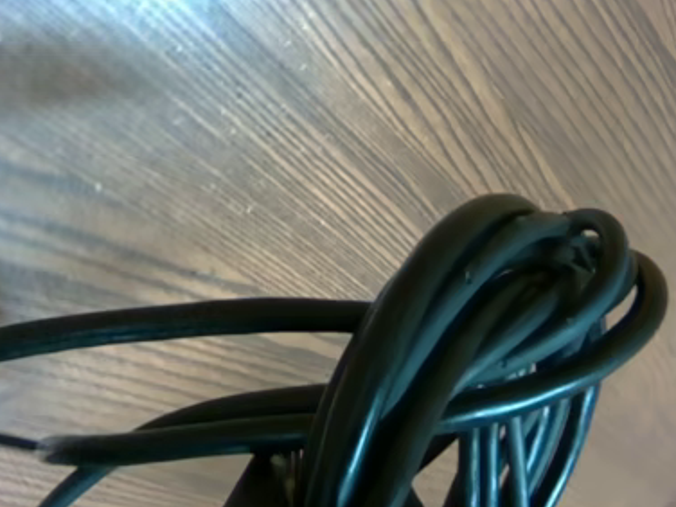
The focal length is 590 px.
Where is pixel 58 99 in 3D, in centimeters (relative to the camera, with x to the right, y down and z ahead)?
(-10.4, -5.7, 21.6)

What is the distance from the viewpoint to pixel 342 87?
0.274 m

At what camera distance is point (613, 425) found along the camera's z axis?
0.592m

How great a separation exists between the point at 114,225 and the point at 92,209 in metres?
0.011

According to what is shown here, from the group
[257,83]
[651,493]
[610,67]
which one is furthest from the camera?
[651,493]

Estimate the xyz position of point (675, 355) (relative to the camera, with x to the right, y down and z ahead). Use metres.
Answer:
(0.347, 0.105, 0.599)

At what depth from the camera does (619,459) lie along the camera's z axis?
0.637m

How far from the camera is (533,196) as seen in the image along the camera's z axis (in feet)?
1.243

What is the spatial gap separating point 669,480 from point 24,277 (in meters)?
0.817

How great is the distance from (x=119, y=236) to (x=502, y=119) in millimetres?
218

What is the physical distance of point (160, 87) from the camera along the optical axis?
0.233 meters

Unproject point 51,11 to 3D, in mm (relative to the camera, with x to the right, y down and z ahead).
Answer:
(-101, -85, 203)

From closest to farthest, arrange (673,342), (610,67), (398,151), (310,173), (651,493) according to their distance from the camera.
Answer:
(310,173) < (398,151) < (610,67) < (673,342) < (651,493)

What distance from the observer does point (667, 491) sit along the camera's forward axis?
30.34 inches

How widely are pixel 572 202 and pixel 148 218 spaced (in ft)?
0.939

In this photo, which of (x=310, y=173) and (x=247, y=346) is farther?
(x=247, y=346)

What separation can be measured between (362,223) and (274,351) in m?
0.085

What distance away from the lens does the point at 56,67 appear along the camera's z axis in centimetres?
21.1

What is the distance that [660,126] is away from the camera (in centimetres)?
41.9

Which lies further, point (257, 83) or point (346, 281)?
point (346, 281)

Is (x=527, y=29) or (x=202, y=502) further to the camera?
(x=202, y=502)

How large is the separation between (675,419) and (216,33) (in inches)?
26.87

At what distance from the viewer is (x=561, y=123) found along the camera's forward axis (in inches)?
14.29
